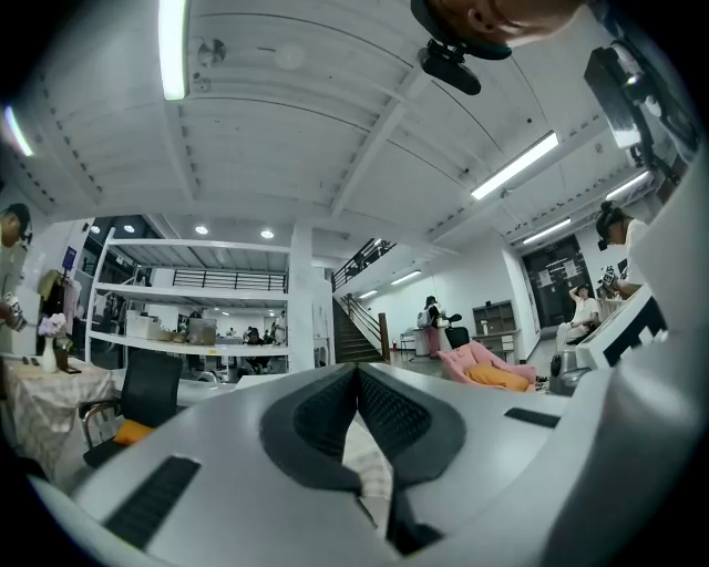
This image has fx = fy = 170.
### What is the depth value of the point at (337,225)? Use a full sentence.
Seen from the camera, the point at (337,225) lies at a depth of 2.320 meters.

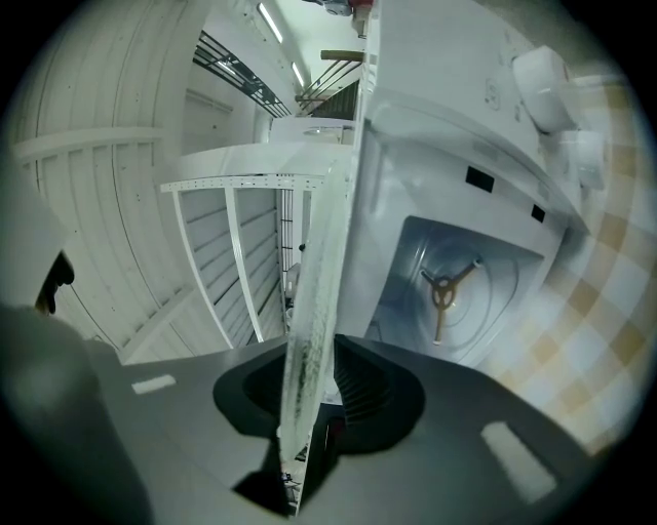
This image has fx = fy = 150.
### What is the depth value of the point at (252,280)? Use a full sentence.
Seen from the camera, the point at (252,280) lies at a depth of 0.973 meters.

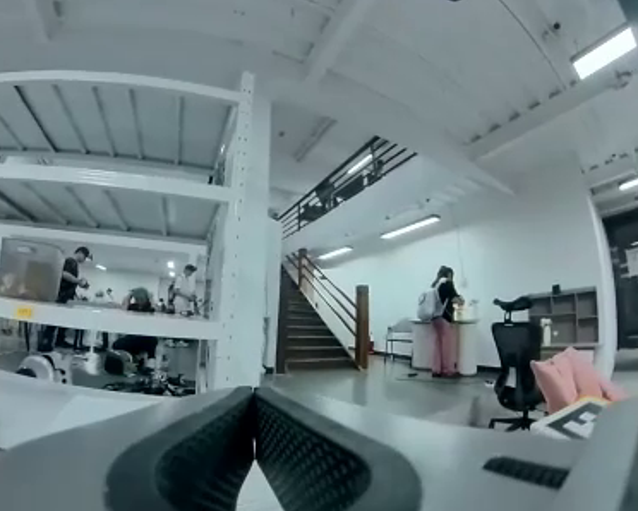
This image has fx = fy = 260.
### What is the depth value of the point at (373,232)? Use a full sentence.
Seen from the camera, the point at (373,232) lies at a depth of 5.033 meters.

